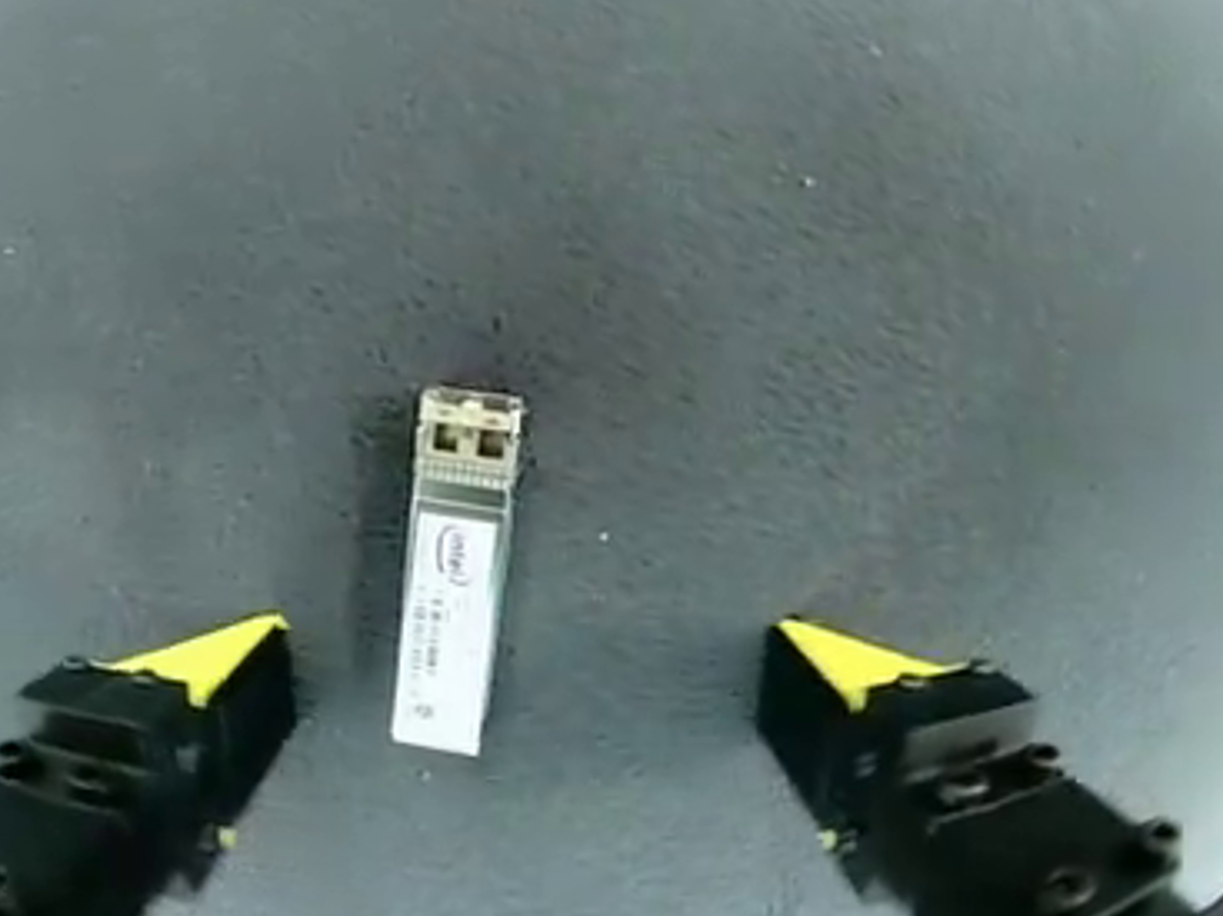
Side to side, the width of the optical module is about 1.4 cm.
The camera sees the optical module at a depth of 9.7 cm.
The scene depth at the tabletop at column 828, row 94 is 10.3 cm.
